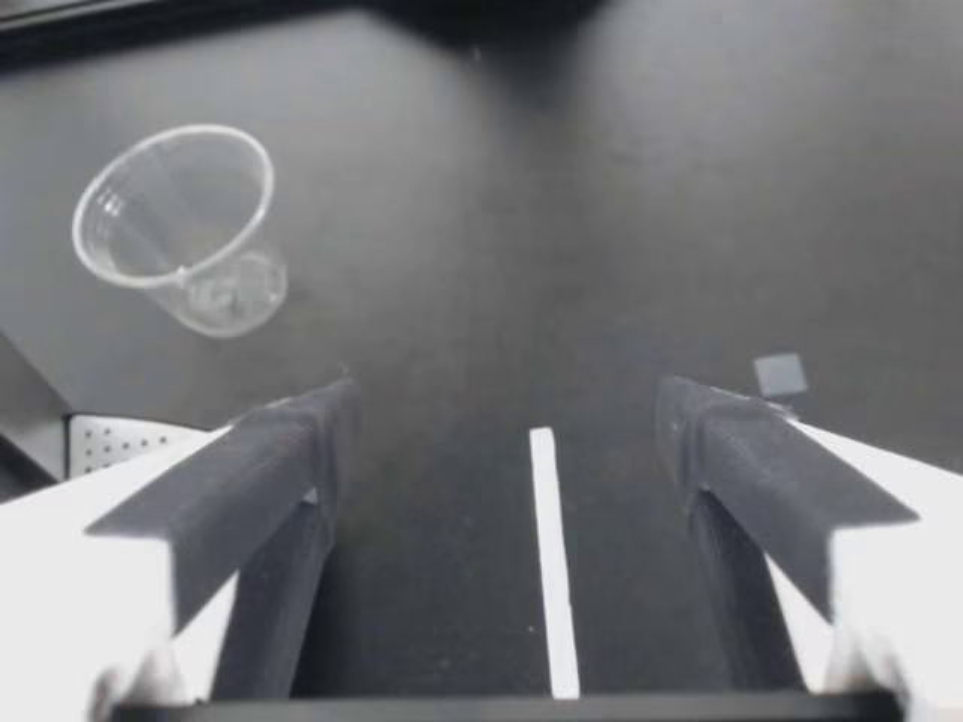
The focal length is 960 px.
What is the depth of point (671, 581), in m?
0.368
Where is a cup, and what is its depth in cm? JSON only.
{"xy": [181, 227], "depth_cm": 47.4}
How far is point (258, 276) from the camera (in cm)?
43.4
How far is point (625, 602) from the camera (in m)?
0.366
